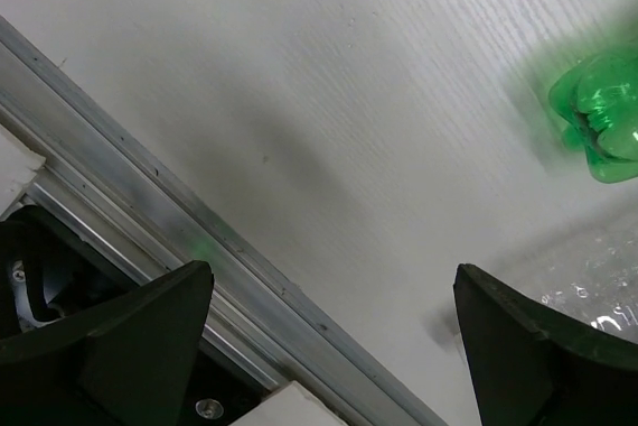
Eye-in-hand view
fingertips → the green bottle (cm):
15.1
